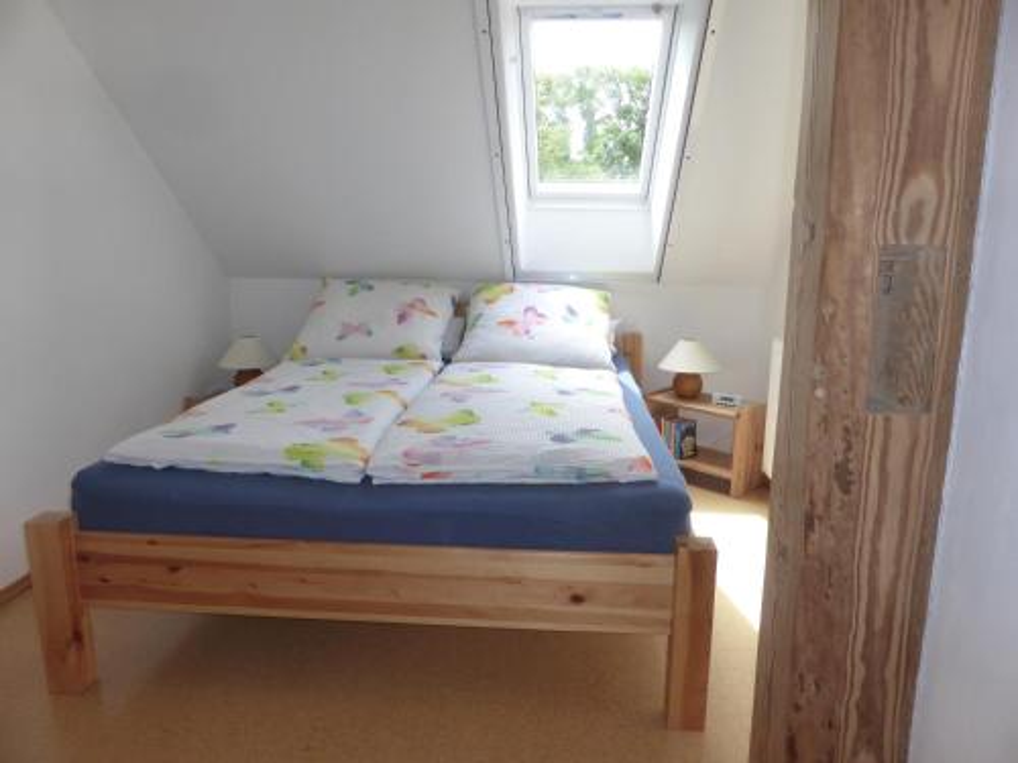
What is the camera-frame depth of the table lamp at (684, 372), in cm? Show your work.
Opposite edges: (706, 347), (671, 390)
Physical size across the line of sight: about 23.8 cm
Size in pixels = sqrt((706 - 671)^2 + (390 - 347)^2) = 55 px
Focal length: about 730 px
Depth = focal length * physical size / size in pixels = 730 * 23.8 / 55 = 315.9 cm
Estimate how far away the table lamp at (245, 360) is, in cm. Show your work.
Opposite edges: (220, 368), (261, 337)
Physical size across the line of sight: about 23.7 cm
Size in pixels = sqrt((261 - 220)^2 + (368 - 337)^2) = 51 px
Depth = focal length * physical size / size in pixels = 730 * 23.7 / 51 = 339.2 cm
